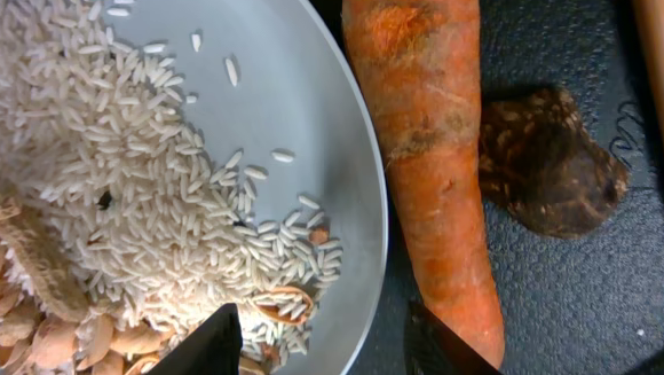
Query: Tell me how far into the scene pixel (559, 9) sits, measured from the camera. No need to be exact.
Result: Pixel (559, 9) sits 4 in from the camera.
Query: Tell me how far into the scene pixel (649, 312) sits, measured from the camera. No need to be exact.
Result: Pixel (649, 312) sits 5 in from the camera.
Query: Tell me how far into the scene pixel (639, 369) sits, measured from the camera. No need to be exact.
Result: Pixel (639, 369) sits 5 in from the camera.
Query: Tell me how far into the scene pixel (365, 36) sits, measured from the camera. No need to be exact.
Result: Pixel (365, 36) sits 3 in from the camera.
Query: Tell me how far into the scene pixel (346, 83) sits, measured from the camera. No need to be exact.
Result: Pixel (346, 83) sits 4 in from the camera.
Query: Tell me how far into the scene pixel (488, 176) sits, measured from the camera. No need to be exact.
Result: Pixel (488, 176) sits 4 in from the camera.
